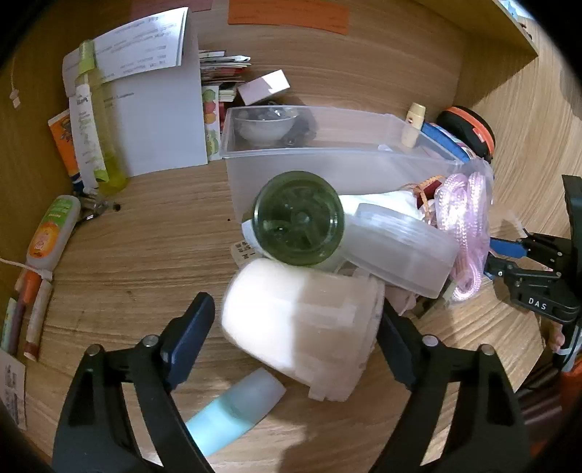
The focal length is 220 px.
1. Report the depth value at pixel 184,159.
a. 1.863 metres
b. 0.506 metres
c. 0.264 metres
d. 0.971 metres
c
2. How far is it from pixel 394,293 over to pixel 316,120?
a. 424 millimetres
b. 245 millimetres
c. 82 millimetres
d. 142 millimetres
b
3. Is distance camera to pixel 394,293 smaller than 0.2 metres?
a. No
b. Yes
b
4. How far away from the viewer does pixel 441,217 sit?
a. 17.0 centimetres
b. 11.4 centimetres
b
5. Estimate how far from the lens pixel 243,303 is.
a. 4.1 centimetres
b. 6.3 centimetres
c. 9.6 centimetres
c
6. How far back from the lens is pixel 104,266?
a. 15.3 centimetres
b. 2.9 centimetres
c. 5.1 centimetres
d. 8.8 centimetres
a
